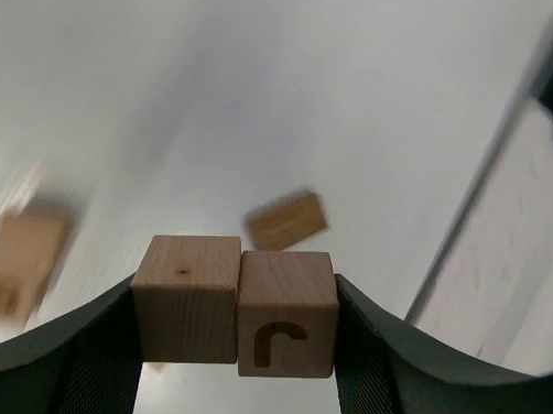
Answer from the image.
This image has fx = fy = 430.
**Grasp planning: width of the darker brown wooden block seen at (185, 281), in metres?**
0.029 m.

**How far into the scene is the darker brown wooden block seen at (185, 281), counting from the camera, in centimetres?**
12.1 cm.

